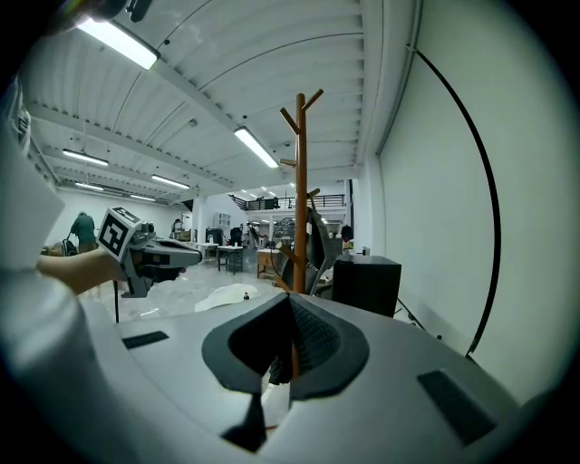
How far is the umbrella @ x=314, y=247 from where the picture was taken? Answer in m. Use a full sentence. The z-distance from the camera to the umbrella @ x=314, y=247 is 0.37 meters.
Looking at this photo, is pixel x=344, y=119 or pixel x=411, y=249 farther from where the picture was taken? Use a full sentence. Of pixel x=344, y=119 and pixel x=411, y=249, the one with the larger depth is pixel x=344, y=119.
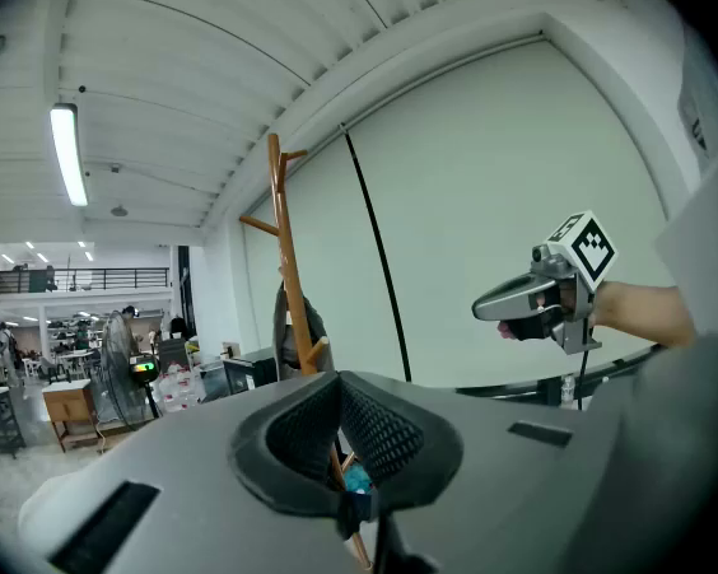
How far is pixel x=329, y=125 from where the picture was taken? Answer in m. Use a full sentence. The z-distance from the camera to pixel x=329, y=125 is 1.22 meters.
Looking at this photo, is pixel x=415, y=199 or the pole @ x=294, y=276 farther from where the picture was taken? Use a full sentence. Of pixel x=415, y=199 and the pole @ x=294, y=276, the one with the larger depth is pixel x=415, y=199.
